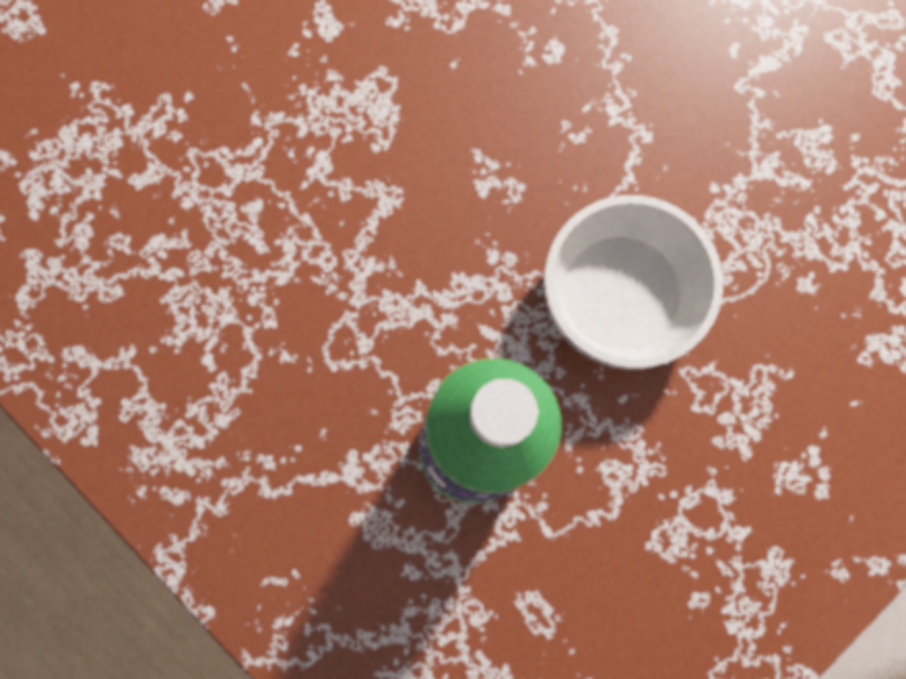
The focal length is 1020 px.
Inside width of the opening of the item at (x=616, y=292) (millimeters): 95
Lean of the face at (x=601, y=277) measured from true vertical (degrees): 90
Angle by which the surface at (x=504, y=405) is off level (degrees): 0
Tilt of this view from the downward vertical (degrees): 13
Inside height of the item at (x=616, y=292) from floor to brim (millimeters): 30
